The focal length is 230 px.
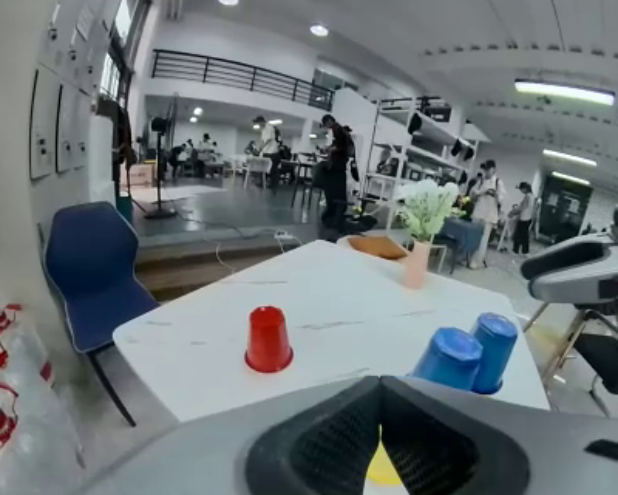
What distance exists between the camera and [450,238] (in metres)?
2.509

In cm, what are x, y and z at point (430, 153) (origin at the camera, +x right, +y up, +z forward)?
(155.7, 130.1, 273.5)

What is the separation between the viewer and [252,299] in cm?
49.9

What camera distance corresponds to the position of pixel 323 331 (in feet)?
1.354

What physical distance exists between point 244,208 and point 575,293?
3.854 metres

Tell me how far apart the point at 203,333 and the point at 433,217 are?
0.574m

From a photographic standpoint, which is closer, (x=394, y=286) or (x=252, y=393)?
(x=252, y=393)

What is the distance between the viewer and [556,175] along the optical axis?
10.406 ft

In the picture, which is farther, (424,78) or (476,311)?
(424,78)

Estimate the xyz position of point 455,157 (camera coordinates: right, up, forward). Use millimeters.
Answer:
(2208, 1492, 3072)

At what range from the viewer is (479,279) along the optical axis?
2.448 m

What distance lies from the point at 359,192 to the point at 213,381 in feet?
9.988

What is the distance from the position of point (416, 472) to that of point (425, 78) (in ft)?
14.303

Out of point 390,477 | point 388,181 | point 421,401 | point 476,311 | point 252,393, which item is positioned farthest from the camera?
point 388,181

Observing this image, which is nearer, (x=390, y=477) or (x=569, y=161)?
(x=390, y=477)

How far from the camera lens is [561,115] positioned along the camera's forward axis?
2.138 m

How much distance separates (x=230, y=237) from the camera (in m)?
2.476

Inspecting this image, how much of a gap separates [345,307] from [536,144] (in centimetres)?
604.5

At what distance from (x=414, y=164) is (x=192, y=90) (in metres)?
5.512

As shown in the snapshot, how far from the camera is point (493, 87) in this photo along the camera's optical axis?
251.4 cm

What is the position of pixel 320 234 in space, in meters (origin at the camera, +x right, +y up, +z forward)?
(0.137, 0.162, 2.895)

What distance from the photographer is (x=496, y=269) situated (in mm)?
2774

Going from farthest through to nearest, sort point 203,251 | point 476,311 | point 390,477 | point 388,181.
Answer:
point 388,181 → point 203,251 → point 476,311 → point 390,477
